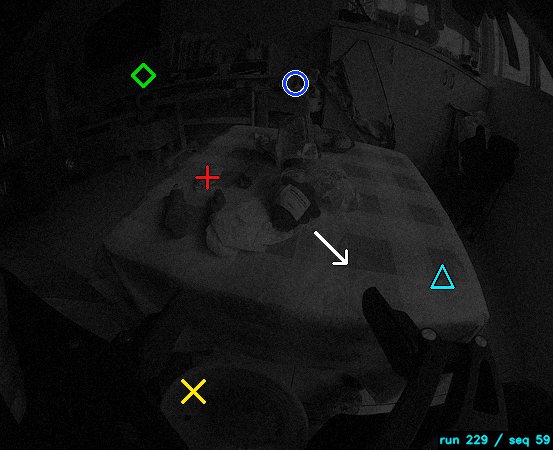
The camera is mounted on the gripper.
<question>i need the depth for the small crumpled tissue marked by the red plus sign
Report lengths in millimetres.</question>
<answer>around 306 millimeters</answer>
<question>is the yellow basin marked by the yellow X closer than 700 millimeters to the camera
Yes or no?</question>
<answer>yes</answer>
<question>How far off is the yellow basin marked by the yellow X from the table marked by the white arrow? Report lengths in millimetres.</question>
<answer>around 343 millimeters</answer>
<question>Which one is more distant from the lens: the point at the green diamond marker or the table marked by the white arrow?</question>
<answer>the point at the green diamond marker</answer>
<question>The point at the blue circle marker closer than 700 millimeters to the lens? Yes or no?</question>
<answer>no</answer>
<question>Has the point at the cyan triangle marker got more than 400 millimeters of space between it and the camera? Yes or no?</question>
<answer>no</answer>
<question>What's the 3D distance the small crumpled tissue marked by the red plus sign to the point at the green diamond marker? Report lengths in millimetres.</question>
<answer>around 1994 millimeters</answer>
